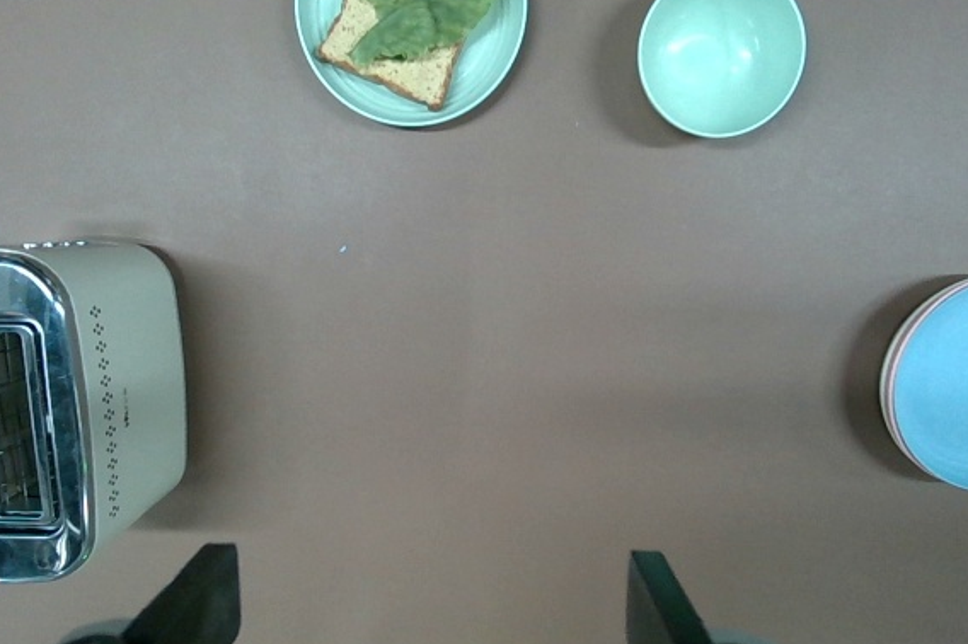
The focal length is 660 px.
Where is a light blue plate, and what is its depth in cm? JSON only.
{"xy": [950, 370], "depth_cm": 59.7}
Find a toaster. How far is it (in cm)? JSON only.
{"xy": [55, 384], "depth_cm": 46.4}
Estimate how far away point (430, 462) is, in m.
0.649
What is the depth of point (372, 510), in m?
0.660
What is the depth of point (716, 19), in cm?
55.7
